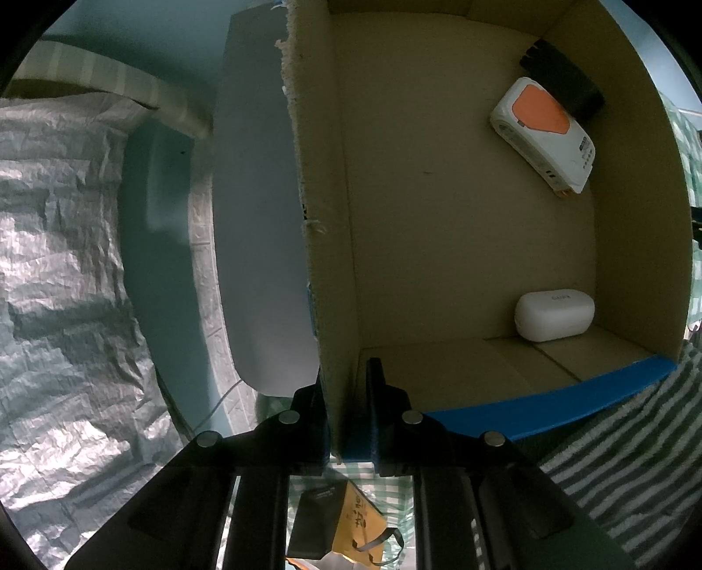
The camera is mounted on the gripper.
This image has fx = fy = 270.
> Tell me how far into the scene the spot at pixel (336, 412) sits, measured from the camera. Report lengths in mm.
around 85 mm
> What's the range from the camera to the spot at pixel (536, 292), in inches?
around 6.3 in
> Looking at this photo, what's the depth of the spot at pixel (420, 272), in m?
around 0.169 m
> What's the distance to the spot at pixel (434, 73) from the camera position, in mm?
around 138 mm
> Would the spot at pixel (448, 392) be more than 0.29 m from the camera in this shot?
no
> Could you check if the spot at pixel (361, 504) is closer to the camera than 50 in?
yes
